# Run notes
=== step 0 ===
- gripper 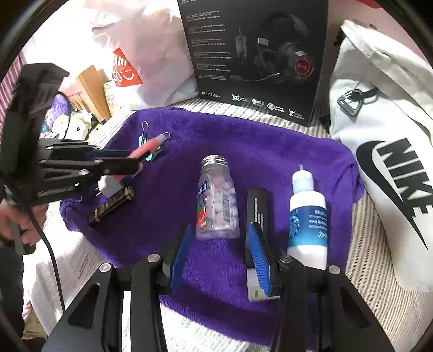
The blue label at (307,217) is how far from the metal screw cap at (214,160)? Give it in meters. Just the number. 0.104
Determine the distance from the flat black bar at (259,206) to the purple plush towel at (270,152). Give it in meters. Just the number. 0.078
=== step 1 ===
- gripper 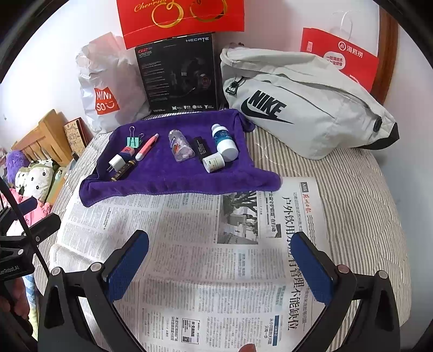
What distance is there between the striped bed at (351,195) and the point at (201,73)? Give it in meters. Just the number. 0.455
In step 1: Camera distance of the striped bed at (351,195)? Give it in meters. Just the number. 0.263
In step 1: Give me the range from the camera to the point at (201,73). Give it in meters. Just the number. 0.362
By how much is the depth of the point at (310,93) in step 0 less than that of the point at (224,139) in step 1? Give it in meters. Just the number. 0.128
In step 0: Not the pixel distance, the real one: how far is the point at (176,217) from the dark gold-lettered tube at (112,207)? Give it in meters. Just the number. 0.089
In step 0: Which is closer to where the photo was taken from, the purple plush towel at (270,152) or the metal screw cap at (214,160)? metal screw cap
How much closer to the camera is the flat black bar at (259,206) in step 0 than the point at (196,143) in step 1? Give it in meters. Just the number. 0.187
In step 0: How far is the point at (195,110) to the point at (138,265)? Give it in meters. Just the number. 0.280
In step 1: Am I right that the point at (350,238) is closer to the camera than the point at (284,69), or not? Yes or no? yes
